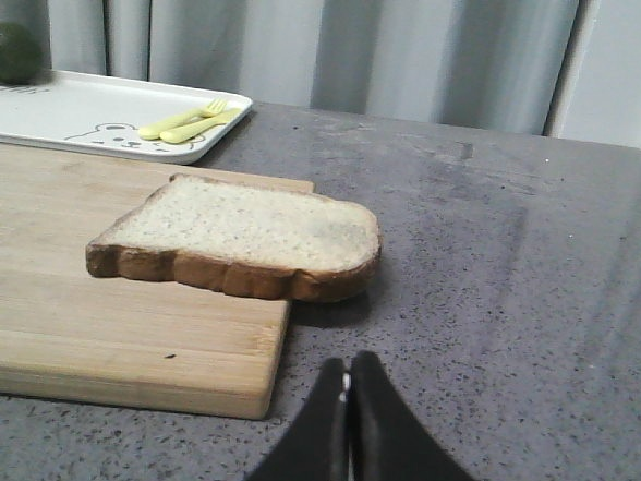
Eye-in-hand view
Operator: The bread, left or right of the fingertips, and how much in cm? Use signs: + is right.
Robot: -6
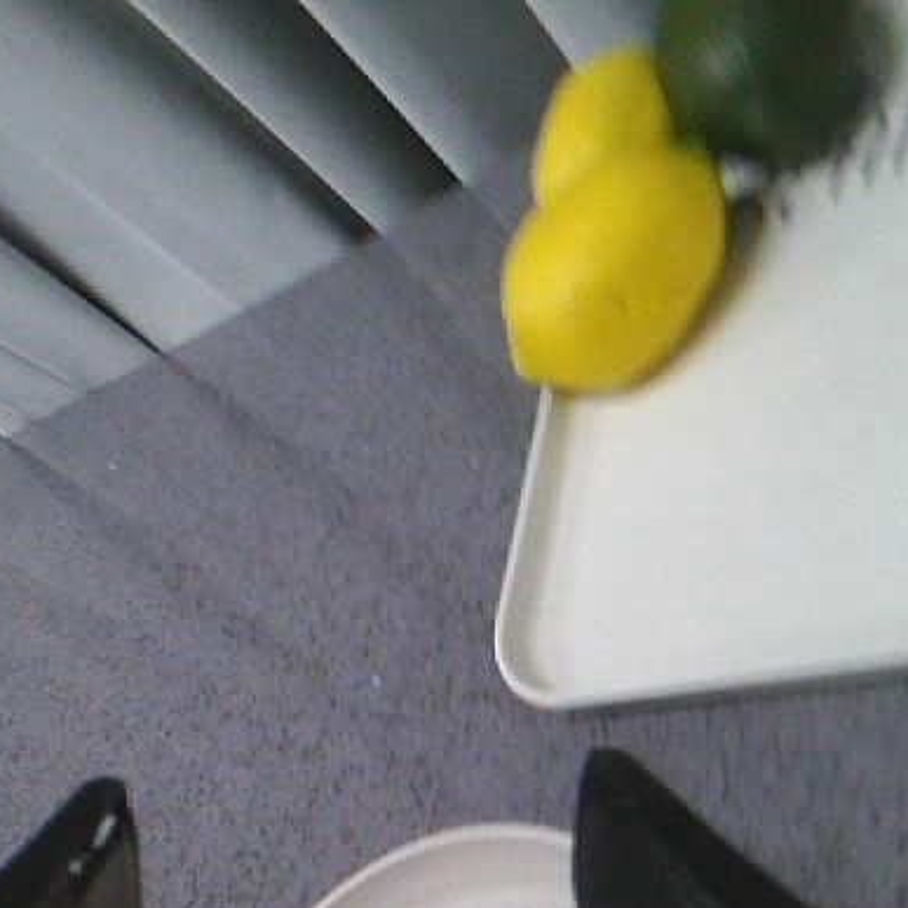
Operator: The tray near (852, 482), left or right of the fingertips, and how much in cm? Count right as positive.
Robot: 14
